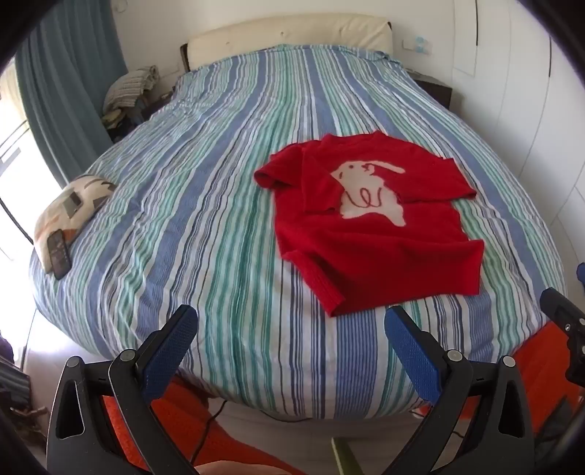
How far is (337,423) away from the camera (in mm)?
521

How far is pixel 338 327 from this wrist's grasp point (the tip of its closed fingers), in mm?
171

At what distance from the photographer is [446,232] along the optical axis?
324 mm

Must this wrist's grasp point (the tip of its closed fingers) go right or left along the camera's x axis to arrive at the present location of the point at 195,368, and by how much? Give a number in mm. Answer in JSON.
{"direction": "left", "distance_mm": 142}

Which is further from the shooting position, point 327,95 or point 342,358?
point 327,95

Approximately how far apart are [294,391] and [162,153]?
79.7 centimetres

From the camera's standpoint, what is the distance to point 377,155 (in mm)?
471

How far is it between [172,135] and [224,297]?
816mm

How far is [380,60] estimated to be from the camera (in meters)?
1.12

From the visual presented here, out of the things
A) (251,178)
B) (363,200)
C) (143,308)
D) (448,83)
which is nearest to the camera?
(143,308)

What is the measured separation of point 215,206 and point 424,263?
15.59 inches

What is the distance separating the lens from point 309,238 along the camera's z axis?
322 mm

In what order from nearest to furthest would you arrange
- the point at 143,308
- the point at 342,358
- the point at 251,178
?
the point at 342,358 < the point at 143,308 < the point at 251,178

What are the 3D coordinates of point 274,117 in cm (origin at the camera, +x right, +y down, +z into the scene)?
(-5.3, -44.7, 70.7)

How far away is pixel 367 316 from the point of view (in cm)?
27.4

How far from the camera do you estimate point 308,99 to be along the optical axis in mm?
834

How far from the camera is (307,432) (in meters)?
0.52

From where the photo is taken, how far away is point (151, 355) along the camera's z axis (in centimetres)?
6.7

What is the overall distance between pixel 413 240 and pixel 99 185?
0.90 meters

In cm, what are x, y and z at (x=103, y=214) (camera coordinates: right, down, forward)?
(-55.6, -8.9, 50.1)

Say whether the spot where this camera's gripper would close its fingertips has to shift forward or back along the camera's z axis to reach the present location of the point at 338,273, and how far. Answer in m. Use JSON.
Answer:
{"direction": "forward", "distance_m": 0.159}

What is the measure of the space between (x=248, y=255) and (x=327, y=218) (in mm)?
144

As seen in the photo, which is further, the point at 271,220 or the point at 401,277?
the point at 271,220

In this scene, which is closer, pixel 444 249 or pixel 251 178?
pixel 444 249

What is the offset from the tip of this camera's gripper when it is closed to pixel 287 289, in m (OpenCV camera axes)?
(-0.003, 0.029, 0.182)

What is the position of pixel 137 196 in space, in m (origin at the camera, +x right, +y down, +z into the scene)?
(-0.424, -0.133, 0.518)

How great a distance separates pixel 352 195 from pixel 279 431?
27.66 inches
